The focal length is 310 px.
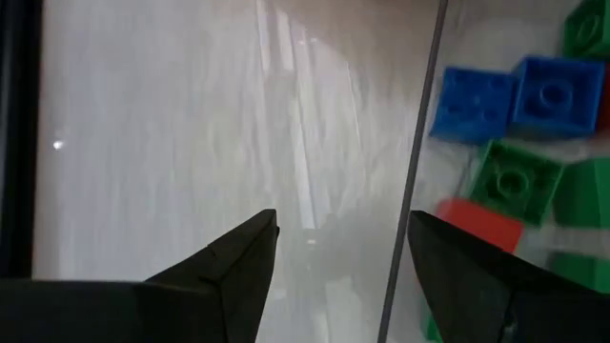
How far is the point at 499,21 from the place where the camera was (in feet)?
0.57

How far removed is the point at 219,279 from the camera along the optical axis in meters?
0.06

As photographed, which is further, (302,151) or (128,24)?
(128,24)

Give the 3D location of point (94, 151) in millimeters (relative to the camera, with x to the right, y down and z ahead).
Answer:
(-154, -17, 221)

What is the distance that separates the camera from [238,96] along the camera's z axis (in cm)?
20.3

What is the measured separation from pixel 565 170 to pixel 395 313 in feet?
0.37

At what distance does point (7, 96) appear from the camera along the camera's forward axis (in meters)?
0.23

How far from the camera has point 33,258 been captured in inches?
8.64

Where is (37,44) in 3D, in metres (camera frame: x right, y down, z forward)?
(-0.216, -0.104, 0.244)

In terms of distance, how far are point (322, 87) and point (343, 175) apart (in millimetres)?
57

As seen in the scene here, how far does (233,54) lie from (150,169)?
0.317ft

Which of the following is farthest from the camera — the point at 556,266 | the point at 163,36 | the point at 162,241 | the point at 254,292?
the point at 163,36

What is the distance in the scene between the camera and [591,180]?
140 millimetres

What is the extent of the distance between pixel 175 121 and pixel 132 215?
7.0cm

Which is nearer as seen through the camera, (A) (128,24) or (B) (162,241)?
(B) (162,241)

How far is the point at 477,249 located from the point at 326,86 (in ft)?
0.46

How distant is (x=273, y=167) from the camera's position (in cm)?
19.2

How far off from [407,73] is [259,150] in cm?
10.0

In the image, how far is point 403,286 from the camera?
0.547 feet

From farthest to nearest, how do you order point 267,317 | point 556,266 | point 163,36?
1. point 163,36
2. point 267,317
3. point 556,266

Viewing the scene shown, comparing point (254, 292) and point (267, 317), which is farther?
point (267, 317)

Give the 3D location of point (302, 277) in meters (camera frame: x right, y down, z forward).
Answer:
(-0.003, 0.060, 0.178)

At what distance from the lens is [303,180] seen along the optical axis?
18.6 centimetres
